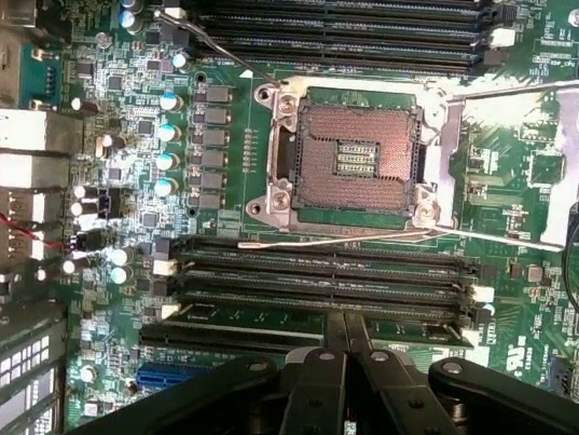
**Distance of point (70,350) from the lens, in mm?**
The estimated depth of point (70,350) from the camera is 228 mm.

**Camera-to-point (354,77) range, in mm?**
Point (354,77) appears at a camera distance of 203 mm.

**Distance to point (292,10) exceeds distance to point (470,412) by how much, in mm?**
The extra depth of point (292,10) over point (470,412) is 104 mm.

